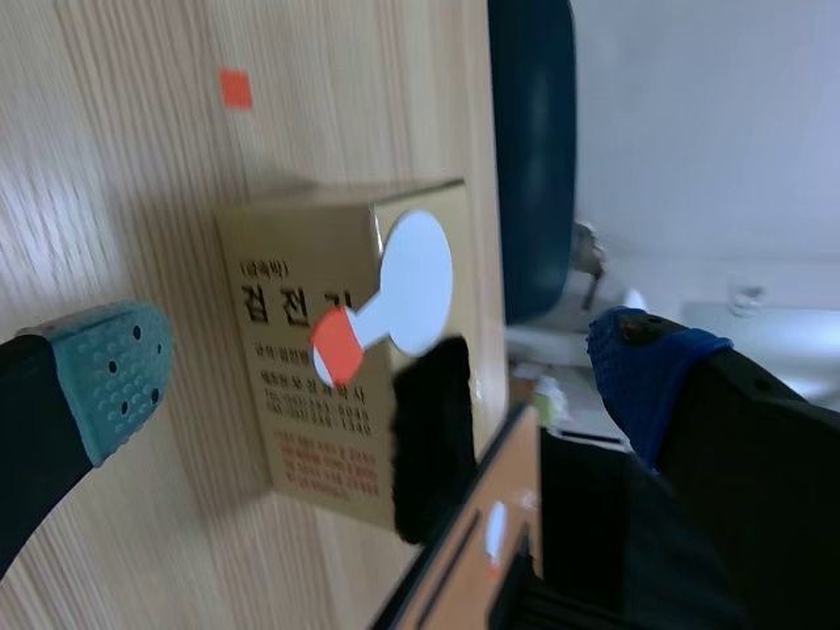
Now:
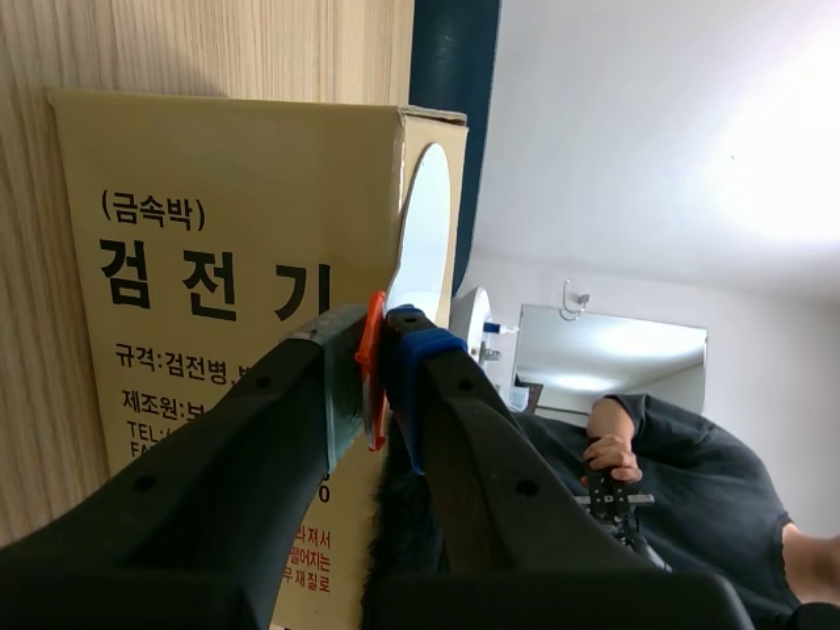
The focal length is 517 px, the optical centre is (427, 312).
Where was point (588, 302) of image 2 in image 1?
[762, 295]
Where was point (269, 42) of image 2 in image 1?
[347, 138]
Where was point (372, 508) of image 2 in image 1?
[389, 436]
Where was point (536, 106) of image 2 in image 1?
[669, 97]
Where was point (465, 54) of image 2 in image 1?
[542, 85]
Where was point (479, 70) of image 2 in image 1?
[559, 96]
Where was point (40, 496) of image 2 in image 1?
[223, 431]
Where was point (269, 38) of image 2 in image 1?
[347, 135]
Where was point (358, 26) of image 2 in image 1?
[427, 98]
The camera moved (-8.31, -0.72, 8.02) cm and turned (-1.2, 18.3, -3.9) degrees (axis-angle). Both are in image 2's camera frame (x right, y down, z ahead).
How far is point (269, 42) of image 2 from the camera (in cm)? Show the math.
Match in image 1: (347, 138)
Lens distortion: small
Corrected for the turn = (347, 138) rotated by (1.2, -18.3, 3.9) degrees = (176, 95)
Disparity in x = 176 − 269 = -93 px
Pixels from centre = 176 − 427 = -251 px
Depth = (focal length × move right − pixels from centre × move ahead) / disparity = (517 × (-8.31) − (-251) × 8.02) / (-93) = (-4296.27 − (-2013.02)) / (-93) = -2283.25 / (-93) = 24.6 cm
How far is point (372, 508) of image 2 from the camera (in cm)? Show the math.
Match in image 1: (389, 436)
Lens distortion: small
Corrected for the turn = (389, 436) rotated by (1.2, -18.3, 3.9) degrees = (205, 425)
Disparity in x = 205 − 372 = -167 px
Pixels from centre = 205 − 427 = -222 px
Depth = (focal length × move right − pixels from centre × move ahead) / disparity = (517 × (-8.31) − (-222) × 8.02) / (-167) = (-4296.27 − (-1780.44)) / (-167) = -2515.83 / (-167) = 15.1 cm
